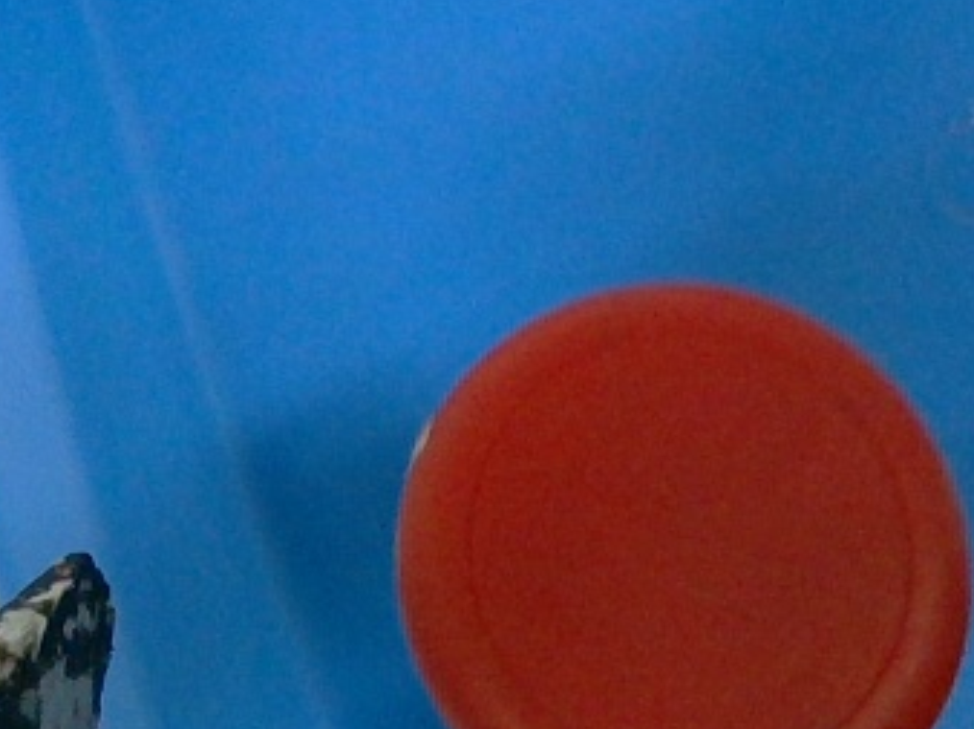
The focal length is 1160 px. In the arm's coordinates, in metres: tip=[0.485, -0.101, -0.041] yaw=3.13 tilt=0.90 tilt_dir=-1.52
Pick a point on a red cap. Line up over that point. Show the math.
Red cap: pixel (681, 560)
Where the gripper would land: (600, 578)
Offset right in the picture: about 0.006 m
Offset up in the picture: about -0.002 m
Picture right, in the arm's axes = (cos(yaw), sin(yaw)) = (cos(3.13), sin(3.13)) = (-1.000, 0.012)
Picture up, in the arm's axes = (-sin(yaw), cos(yaw)) = (-0.012, -1.000)
Move = offset right * picture right + offset up * picture up = 0.006 * (-1.000, 0.012) + (-0.002) * (-0.012, -1.000) = (-0.006, 0.002) m
Goal = tip + move = (0.485, -0.101) + (-0.006, 0.002) = (0.479, -0.099) m
Length of the move = sqrt((-0.006)^2 + 0.002^2) = 0.006 m
Already lined up (within 0.02 m)? 0.006 < 0.02, so yes
